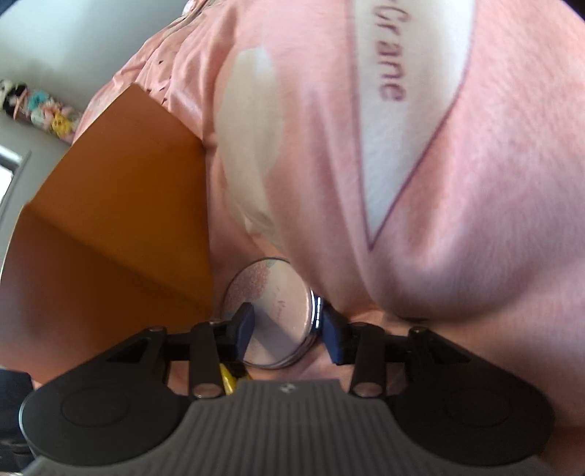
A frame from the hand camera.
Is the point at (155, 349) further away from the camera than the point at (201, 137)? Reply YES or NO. NO.
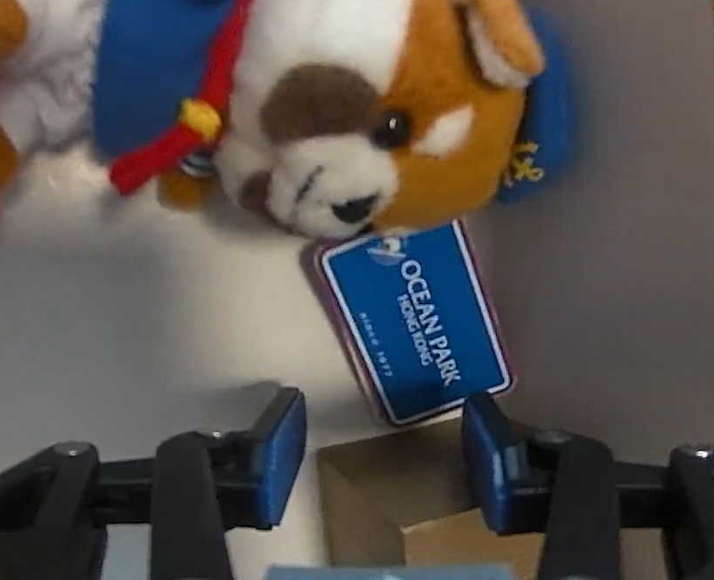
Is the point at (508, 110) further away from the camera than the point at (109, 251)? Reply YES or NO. NO.
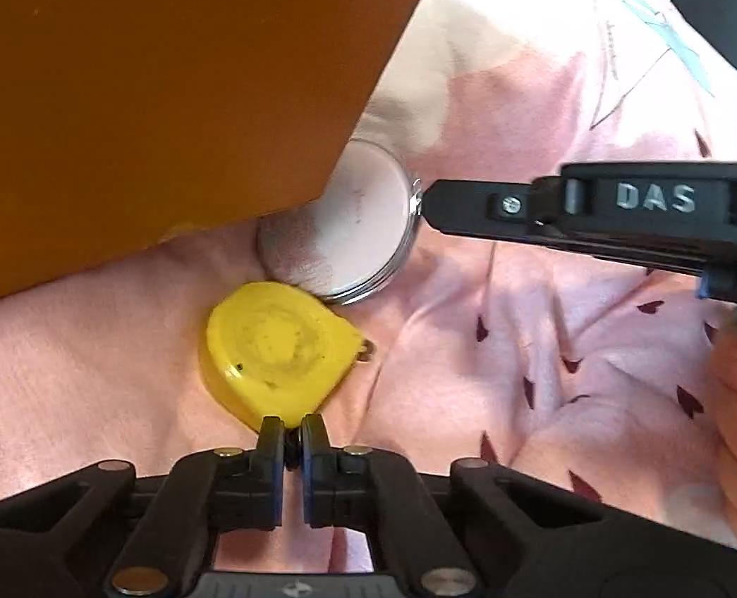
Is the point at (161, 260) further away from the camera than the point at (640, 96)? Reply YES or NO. NO.
